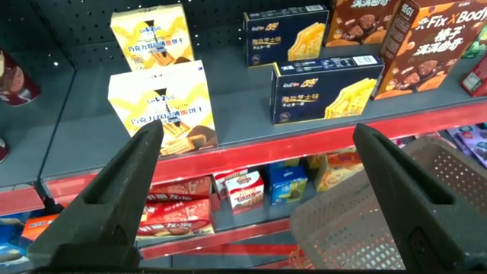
Input: Was the camera aimed too far left to have the yellow box at (x=149, y=29) centred? Format: JSON
Output: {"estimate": "no"}
Input: Suppose the image were accidentally flipped left-to-right. On which side of centre would the dark blue box at (x=323, y=87) then be, right or left? Format: JSON
Output: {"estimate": "left"}
